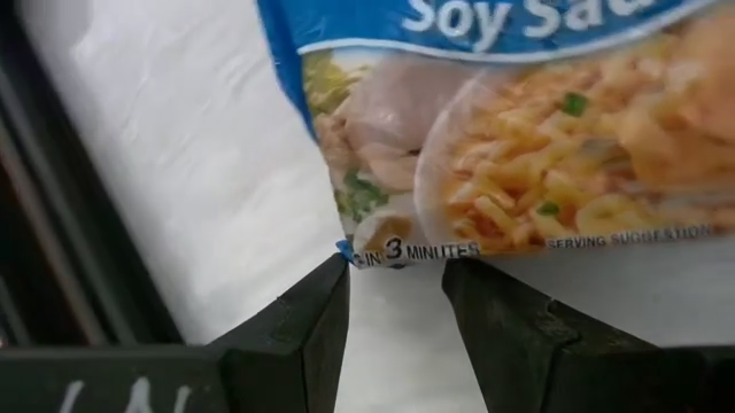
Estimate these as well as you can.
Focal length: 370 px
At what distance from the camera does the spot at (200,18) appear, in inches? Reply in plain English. From the viewpoint of this photo, the spot at (200,18) is 4.8 inches away.
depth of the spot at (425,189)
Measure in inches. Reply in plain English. From the lens, the spot at (425,189) is about 3.0 inches away.
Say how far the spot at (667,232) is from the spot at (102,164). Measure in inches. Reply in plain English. Going straight from the spot at (667,232) to the spot at (102,164) covers 7.0 inches.
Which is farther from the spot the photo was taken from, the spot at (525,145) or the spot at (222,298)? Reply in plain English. Comparing how far the spot at (525,145) and the spot at (222,298) are from the camera, the farther is the spot at (222,298).
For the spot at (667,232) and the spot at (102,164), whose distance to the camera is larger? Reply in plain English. Of the spot at (667,232) and the spot at (102,164), the more remote from the camera is the spot at (102,164).
